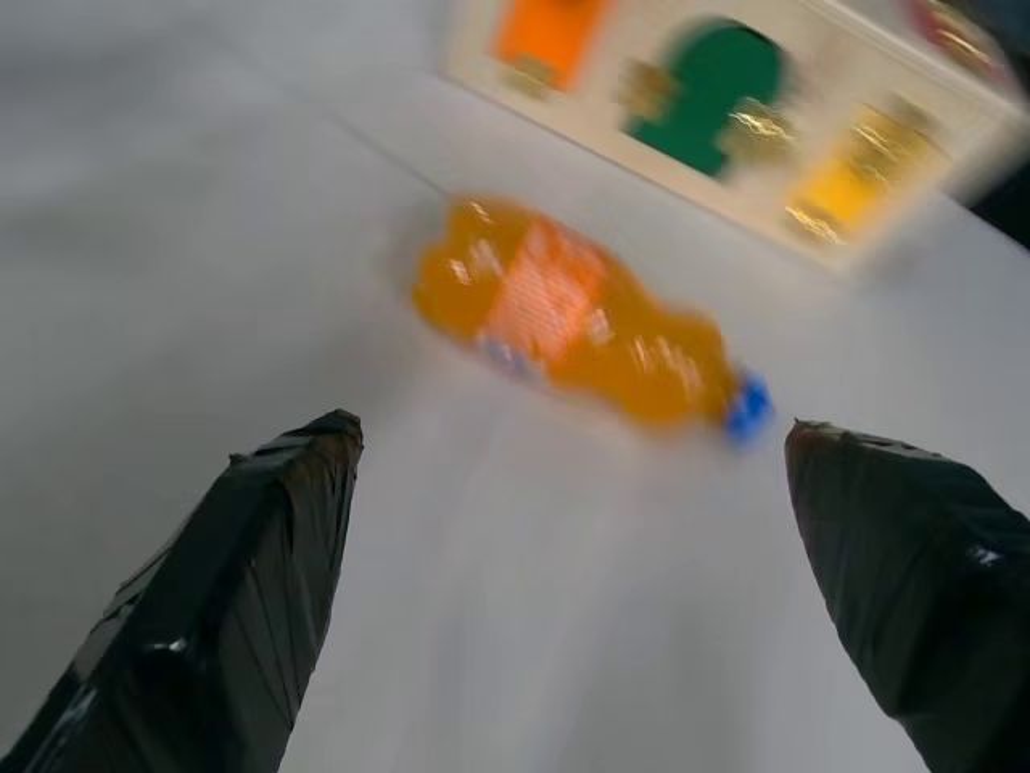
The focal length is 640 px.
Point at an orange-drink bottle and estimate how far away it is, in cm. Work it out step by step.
Location: (512, 282)
Endpoints: (436, 243), (760, 423)
Size in the image = sqrt((760 - 436)^2 + (423 - 243)^2) = 371 px
True size ≈ 14.3 cm
Depth = focal length * true size / size in the image = 640 * 14.3 / 371 = 24.7 cm
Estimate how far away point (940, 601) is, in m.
0.066
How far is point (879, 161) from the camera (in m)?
0.312
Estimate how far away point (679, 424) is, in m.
0.240
